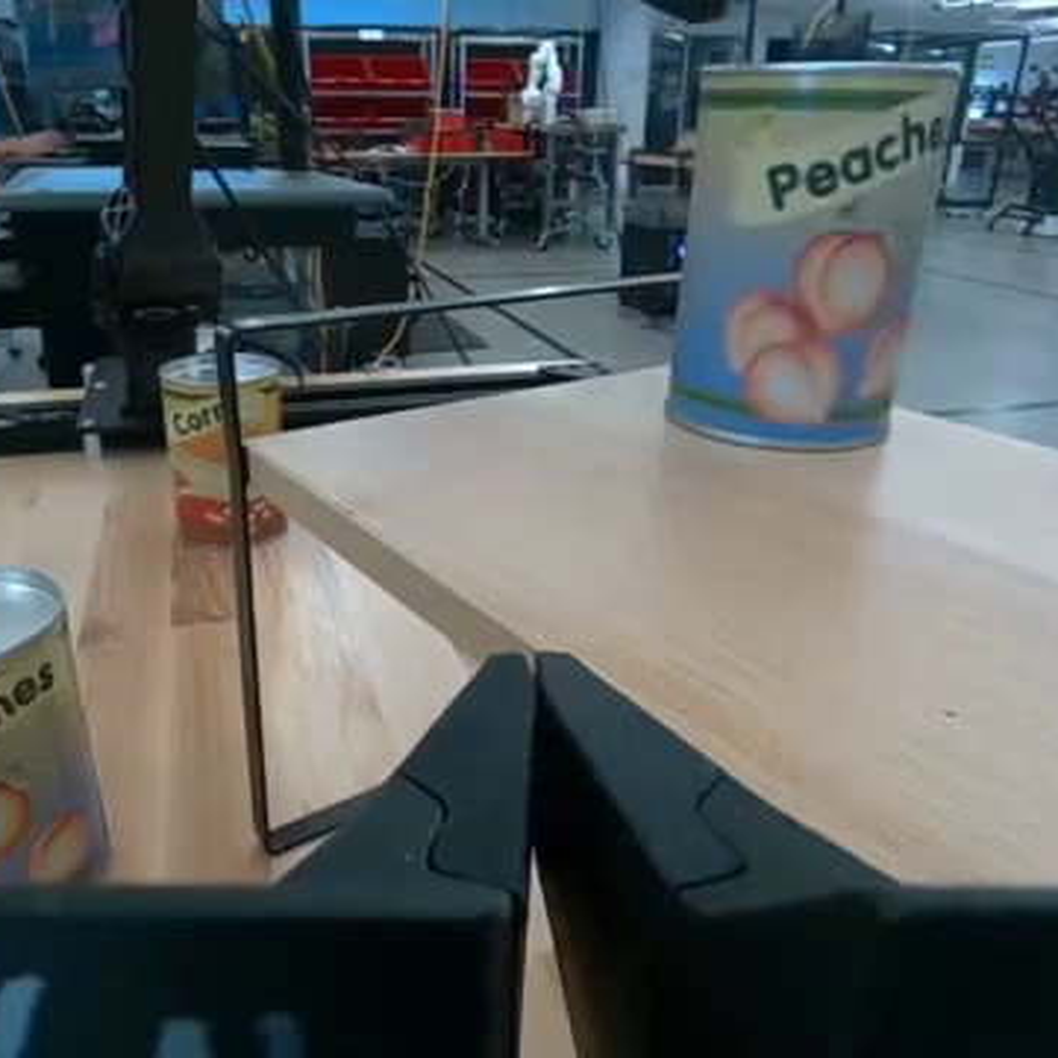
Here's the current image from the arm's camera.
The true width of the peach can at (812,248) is 5.8 cm.
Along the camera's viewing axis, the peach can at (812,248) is 24.2 cm out.
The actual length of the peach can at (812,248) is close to 9.6 cm.
